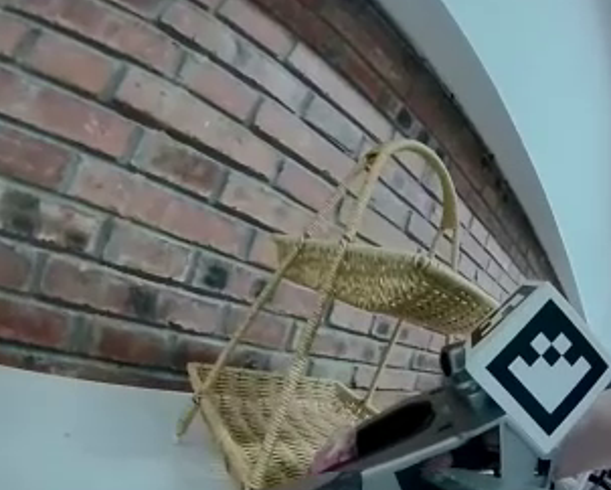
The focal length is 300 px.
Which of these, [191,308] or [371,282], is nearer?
[371,282]

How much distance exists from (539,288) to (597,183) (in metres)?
1.761

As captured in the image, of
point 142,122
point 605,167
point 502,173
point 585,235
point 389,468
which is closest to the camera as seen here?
point 389,468

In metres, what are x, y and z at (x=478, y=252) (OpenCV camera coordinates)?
(0.504, 0.002, 0.818)

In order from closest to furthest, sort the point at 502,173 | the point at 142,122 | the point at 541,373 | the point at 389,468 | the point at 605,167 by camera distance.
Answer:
the point at 541,373 → the point at 389,468 → the point at 142,122 → the point at 502,173 → the point at 605,167

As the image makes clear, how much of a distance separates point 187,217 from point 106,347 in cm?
19.5

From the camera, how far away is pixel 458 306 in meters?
0.195

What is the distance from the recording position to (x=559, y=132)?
2.455 feet

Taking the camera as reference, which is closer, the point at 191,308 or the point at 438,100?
the point at 191,308

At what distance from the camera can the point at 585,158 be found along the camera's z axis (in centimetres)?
96.7

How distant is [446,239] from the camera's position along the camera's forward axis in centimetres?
72.8

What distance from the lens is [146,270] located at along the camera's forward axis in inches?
15.56

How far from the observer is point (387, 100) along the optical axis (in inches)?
22.75

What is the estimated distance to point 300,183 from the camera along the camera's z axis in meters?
0.503

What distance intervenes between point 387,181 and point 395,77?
0.208 m

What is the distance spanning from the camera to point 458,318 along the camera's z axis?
0.694 feet

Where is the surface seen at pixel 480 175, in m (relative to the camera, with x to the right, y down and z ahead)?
(0.468, -0.216, 0.773)

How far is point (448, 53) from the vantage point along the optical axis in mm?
518

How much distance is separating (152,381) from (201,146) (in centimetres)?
31.9

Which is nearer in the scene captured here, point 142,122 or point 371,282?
point 371,282

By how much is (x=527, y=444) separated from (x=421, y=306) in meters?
0.106

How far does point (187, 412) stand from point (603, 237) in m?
2.485

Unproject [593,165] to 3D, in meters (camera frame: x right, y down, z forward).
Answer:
(1.308, -0.480, 1.079)
